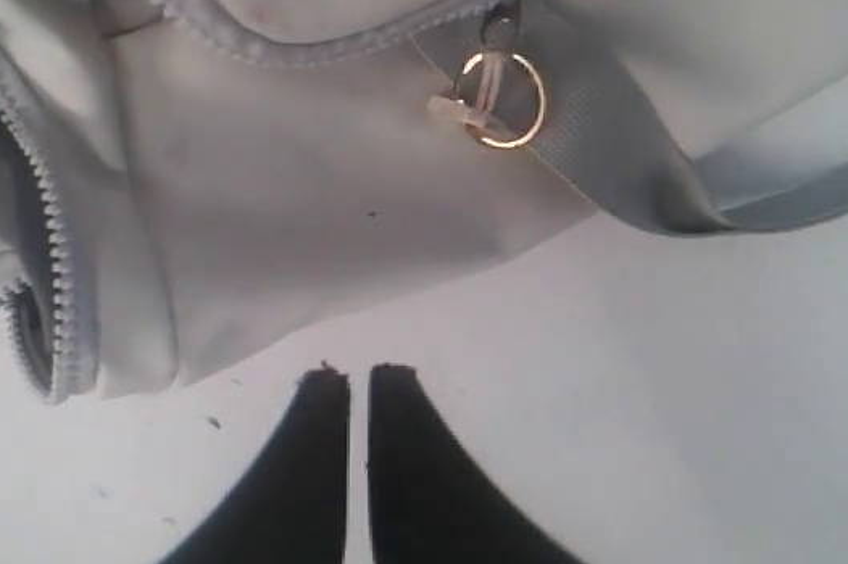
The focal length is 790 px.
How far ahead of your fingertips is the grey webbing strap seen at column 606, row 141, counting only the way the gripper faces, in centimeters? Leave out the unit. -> 13.3
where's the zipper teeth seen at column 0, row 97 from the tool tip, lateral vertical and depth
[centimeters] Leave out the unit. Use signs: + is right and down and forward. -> (-8.6, -2.8, 9.2)
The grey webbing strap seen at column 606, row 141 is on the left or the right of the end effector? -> right
